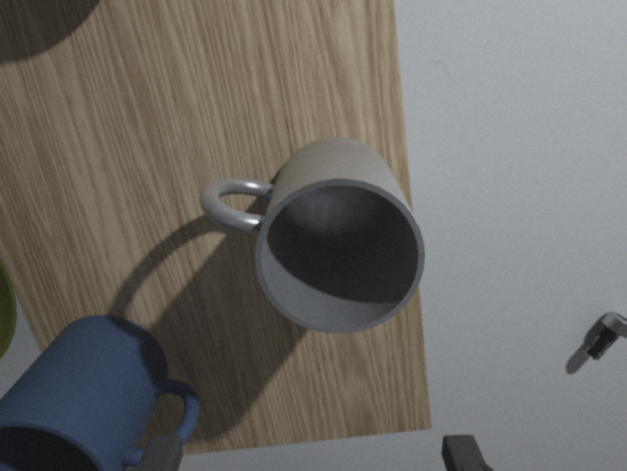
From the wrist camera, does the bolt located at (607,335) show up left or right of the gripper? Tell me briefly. Looks like right.
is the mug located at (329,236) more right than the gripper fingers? Yes.
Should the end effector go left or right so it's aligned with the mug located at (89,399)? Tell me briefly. Left, as far as I can tell.
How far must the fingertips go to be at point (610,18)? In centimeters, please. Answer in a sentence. I estimate 28.9 cm.
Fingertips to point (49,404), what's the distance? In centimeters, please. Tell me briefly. approx 20.0 cm
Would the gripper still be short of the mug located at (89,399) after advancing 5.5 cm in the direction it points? Yes.
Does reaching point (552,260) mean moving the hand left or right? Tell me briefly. Looks like right.
